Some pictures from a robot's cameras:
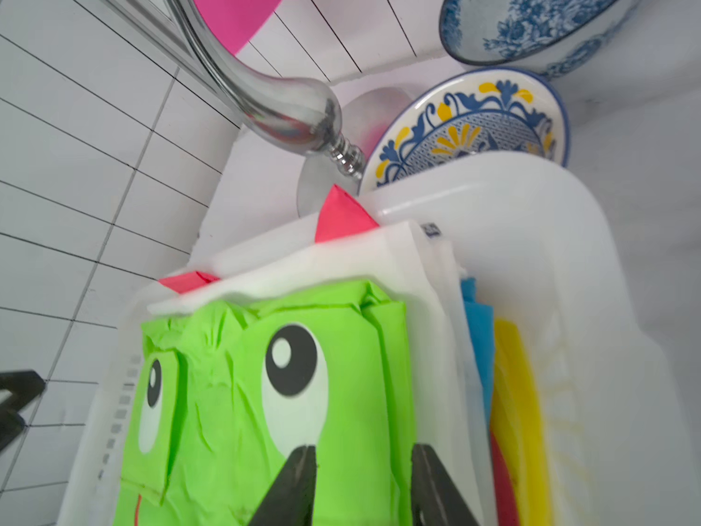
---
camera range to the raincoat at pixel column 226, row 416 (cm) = 16.3
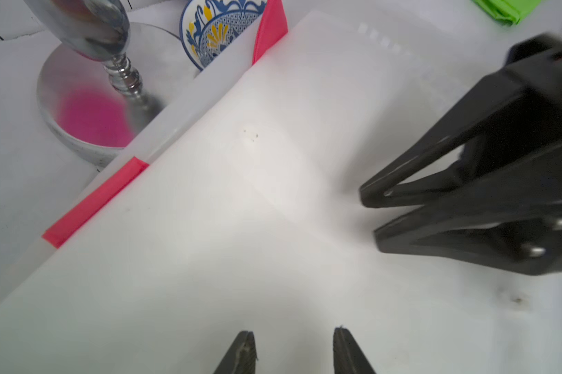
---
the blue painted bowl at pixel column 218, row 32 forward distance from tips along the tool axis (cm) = 21.6
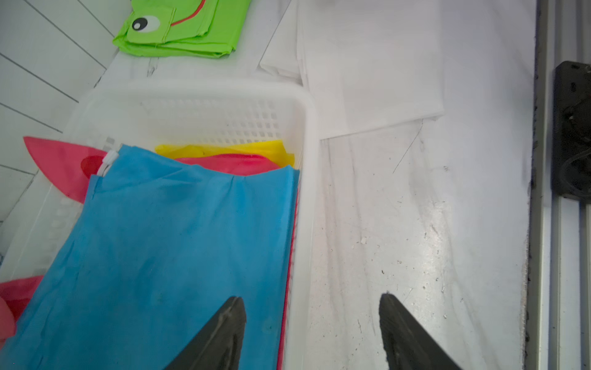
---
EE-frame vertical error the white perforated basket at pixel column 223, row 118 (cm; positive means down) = -4.2
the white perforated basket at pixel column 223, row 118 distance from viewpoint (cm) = 24.7
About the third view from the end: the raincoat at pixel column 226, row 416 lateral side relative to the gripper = left
